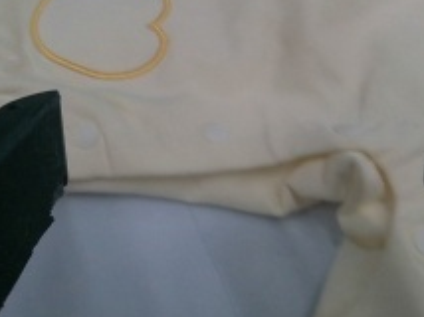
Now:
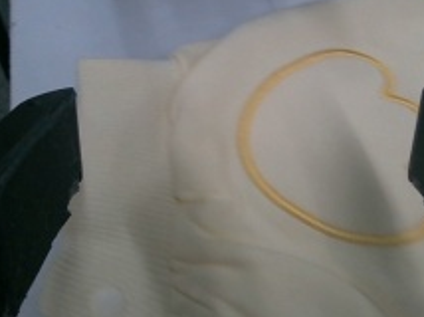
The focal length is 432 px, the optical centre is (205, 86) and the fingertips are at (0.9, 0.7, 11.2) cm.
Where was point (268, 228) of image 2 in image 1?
[47, 77]
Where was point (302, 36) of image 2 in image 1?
out of view
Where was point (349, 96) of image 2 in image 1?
out of view
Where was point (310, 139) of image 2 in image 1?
[83, 21]
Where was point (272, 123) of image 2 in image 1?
[56, 14]
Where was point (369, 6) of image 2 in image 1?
out of view
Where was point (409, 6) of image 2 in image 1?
out of view
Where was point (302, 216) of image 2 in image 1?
[72, 67]
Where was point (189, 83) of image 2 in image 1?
out of view
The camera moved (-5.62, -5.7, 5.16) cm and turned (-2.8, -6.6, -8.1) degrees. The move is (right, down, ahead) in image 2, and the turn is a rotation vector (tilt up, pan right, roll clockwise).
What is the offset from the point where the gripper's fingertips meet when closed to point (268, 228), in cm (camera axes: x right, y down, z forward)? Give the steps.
Match in image 1: (47, 77)
Lens distortion: small
Without the rotation = (47, 77) rotated by (2.8, 6.6, 8.1) degrees = (105, 38)
Shift in y = 38 - 228 = -190 px
Pixels from centre = 38 - 86 = -48 px
Depth = (focal length * move down - pixels from centre * move ahead) / shift = (432 * (-5.7) - (-48) * 5.16) / (-190) = (-2462.4 - (-247.68)) / (-190) = -2214.72 / (-190) = 11.7 cm
Right of the camera = (x - centre x) * depth / focal length = (268 - 205) * 11.7 / 432 = 1.7 cm
Down from the camera = (y - centre y) * depth / focal length = (228 - 86) * 11.7 / 432 = 3.8 cm
Offset = (right, down, depth) - fingertips = (1.7, 3.8, 11.7) - (0.9, 0.7, 11.2) = (0.8, 3.1, 0.5) cm
Is that point where the fingertips would close? no
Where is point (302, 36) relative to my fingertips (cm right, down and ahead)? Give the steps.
Match in image 1: out of view, so can't triangulate
Depth by eye: about 15.1 cm
Right of the camera = (x - centre x) * depth / focal length = (302 - 205) * 15.1 / 432 = 3.4 cm
Down from the camera = (y - centre y) * depth / focal length = (36 - 86) * 15.1 / 432 = -1.7 cm
Offset = (right, down, depth) - fingertips = (3.4, -1.7, 15.1) - (0.9, 0.7, 11.2) = (2.5, -2.4, 3.9) cm
Is that point where the fingertips would close? no
